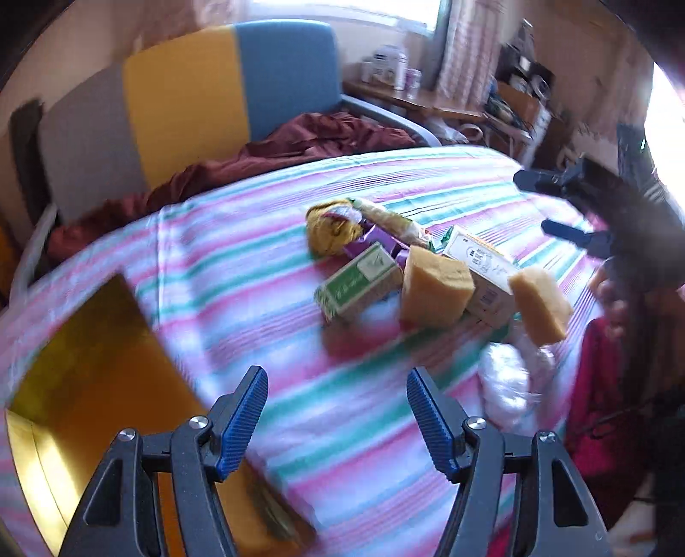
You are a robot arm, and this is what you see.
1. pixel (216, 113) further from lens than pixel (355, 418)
Yep.
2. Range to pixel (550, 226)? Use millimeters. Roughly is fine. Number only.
204
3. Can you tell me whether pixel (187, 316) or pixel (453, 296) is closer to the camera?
pixel (453, 296)
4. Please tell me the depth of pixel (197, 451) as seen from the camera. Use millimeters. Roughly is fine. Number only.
59
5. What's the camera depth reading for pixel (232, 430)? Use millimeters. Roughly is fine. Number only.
73
